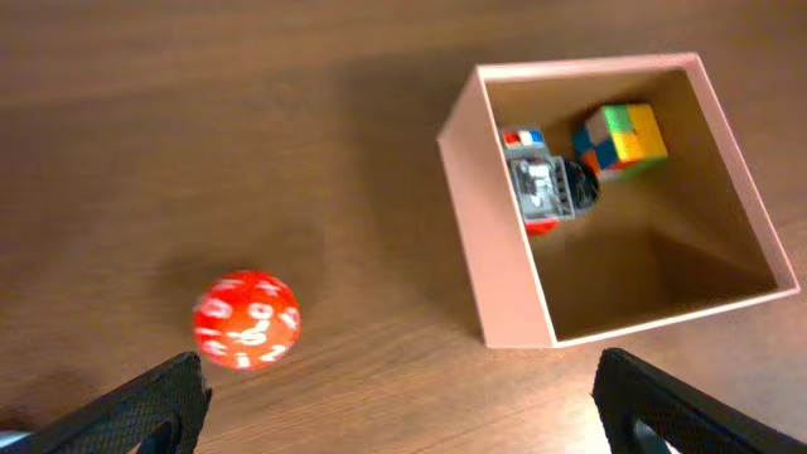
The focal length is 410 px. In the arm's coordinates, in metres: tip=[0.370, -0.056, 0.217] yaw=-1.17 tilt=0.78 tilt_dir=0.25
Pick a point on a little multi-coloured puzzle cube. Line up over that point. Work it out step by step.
Little multi-coloured puzzle cube: at (618, 143)
Spot straight below the gripper: (358, 363)
Error right in the picture ≈ 0.206 m
Error up in the picture ≈ 0.178 m
Picture right, in the arm's axes = (cos(yaw), sin(yaw)) = (cos(-1.17), sin(-1.17)) = (0.390, -0.921)
Picture up, in the arm's axes = (-sin(yaw), cos(yaw)) = (0.921, 0.390)
Move = error right × picture right + error up × picture up = 0.206 × (0.390, -0.921) + 0.178 × (0.921, 0.390) = (0.244, -0.120) m
New position = tip + move = (0.370, -0.056) + (0.244, -0.120) = (0.614, -0.176) m
Length of the move = √(0.244² + (-0.120)²) = 0.272 m
Lined up already (within 0.02 m)? 0.272 ≥ 0.02, so no
